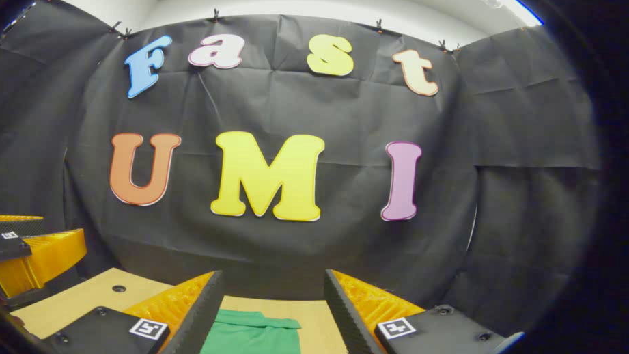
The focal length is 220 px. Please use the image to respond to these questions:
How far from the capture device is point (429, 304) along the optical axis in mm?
766

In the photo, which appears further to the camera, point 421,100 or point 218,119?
point 421,100

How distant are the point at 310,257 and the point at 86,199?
0.91 m

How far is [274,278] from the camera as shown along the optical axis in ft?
2.17

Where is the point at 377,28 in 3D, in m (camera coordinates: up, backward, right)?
(0.912, -0.901, 0.404)

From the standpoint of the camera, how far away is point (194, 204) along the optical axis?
62.7 centimetres

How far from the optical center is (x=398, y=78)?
0.85 meters

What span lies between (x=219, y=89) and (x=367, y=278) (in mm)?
965

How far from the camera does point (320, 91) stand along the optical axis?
30.71 inches

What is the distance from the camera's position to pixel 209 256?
0.62 metres

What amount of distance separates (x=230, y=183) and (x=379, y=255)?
23.58 inches

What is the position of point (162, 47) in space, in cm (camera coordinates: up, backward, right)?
(72.8, -67.7, -67.8)

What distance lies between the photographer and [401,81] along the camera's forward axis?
84.9cm

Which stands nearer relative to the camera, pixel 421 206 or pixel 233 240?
pixel 233 240

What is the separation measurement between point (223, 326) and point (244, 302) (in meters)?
0.17

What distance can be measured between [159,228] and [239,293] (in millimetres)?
384

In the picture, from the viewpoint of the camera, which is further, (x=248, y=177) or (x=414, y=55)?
(x=414, y=55)

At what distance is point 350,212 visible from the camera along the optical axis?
0.71m

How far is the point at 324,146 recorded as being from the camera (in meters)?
0.74

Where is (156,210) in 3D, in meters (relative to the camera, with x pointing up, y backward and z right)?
(-0.128, -0.586, -0.521)

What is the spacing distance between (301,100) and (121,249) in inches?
36.94
